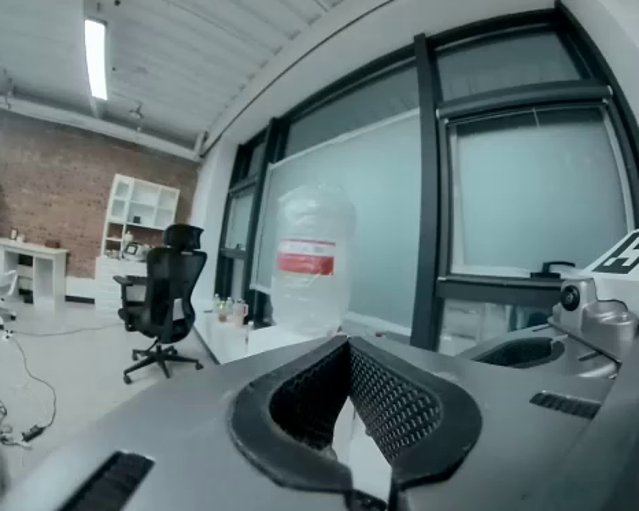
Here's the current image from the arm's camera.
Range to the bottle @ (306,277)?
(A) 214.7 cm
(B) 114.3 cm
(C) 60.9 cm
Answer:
C
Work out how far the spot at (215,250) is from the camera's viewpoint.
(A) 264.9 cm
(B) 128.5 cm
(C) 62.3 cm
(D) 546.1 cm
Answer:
A
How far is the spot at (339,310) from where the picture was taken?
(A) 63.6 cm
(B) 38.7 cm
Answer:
A
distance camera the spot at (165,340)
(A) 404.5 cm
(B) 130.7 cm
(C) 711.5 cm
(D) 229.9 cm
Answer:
B
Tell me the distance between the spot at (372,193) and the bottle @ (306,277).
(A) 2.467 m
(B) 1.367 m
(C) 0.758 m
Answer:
C
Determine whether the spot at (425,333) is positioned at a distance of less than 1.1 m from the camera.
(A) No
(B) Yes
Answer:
B
